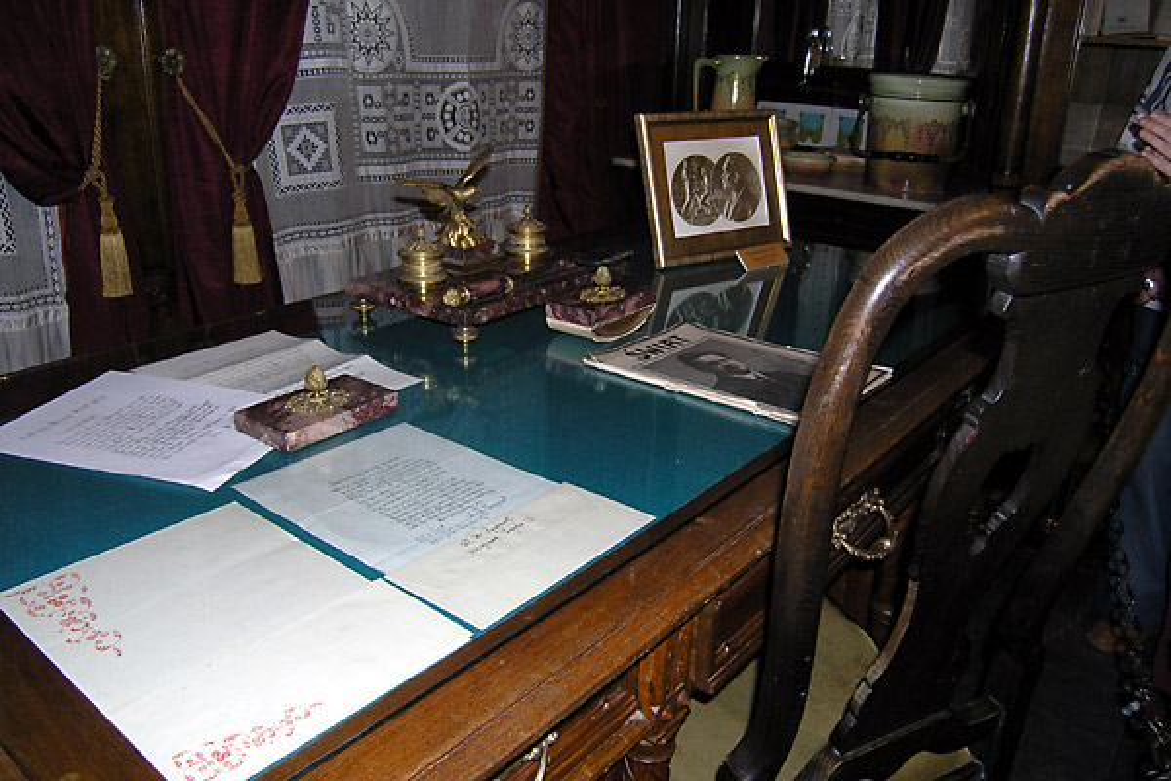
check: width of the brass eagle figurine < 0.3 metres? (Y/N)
Y
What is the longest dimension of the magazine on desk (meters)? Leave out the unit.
0.36
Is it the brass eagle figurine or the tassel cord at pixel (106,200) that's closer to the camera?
brass eagle figurine
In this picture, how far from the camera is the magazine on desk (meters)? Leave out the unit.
1.59
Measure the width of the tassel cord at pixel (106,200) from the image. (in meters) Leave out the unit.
0.06
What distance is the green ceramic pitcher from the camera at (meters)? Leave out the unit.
2.51
